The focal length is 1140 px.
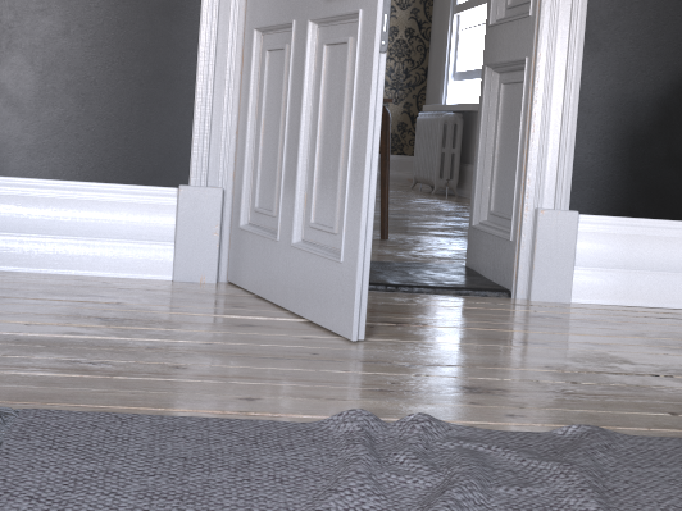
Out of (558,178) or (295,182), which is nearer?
(295,182)

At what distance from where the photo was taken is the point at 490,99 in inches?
186

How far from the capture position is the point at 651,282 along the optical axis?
4.27m

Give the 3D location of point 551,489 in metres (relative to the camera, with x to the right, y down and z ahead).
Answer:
(0.34, 0.38, 1.90)

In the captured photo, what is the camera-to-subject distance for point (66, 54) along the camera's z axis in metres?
3.87

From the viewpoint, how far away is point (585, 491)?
1.86m

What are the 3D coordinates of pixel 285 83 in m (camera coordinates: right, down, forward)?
(-0.18, -0.55, 3.63)

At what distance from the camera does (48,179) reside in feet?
12.8

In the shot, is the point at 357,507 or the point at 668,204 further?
the point at 668,204

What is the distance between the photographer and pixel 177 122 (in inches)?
156

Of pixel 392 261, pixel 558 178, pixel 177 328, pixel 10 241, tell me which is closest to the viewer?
pixel 177 328

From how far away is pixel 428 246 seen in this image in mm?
5939

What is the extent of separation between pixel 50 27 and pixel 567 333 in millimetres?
2005

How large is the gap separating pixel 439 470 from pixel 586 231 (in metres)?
2.44

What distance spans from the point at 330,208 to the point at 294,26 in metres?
0.63

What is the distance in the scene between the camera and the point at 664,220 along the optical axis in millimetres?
4281

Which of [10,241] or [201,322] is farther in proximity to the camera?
[10,241]

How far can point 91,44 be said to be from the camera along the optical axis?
3.88m

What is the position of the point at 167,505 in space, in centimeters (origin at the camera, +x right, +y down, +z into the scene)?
(-25, 36, 167)

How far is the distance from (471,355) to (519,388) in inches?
14.2

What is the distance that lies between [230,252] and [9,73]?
0.98m

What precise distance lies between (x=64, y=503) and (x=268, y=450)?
447 millimetres

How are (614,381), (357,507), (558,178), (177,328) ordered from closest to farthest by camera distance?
(357,507), (614,381), (177,328), (558,178)
